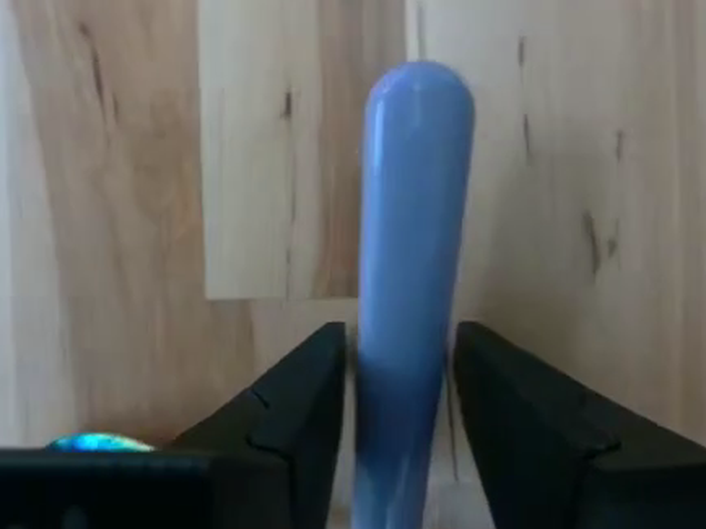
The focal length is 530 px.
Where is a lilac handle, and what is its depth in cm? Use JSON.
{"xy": [420, 101], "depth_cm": 7.8}
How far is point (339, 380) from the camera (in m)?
0.087
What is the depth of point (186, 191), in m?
0.107
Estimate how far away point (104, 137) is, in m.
0.108
